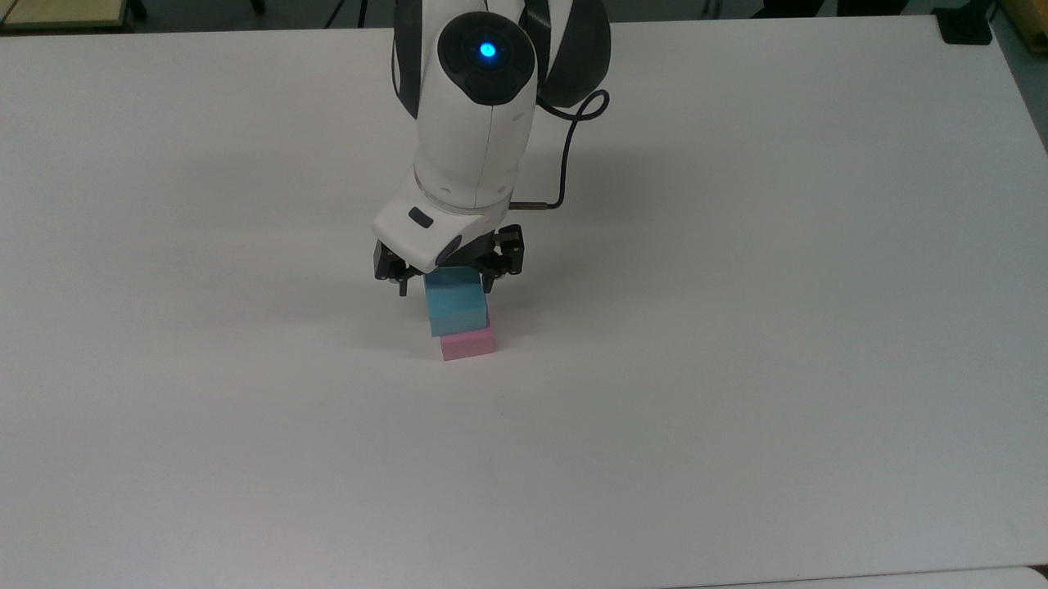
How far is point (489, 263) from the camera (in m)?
0.749
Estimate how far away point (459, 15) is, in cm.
50.7
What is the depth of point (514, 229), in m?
0.729
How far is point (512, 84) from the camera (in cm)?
49.7
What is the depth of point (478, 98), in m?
0.493
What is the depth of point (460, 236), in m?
0.603
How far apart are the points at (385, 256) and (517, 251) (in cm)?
13.0
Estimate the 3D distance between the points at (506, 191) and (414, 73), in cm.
11.6
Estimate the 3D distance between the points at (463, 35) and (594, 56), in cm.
13.4
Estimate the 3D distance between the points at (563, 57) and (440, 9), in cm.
10.5
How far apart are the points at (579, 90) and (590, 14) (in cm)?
6.0
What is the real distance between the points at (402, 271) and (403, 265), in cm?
1.5
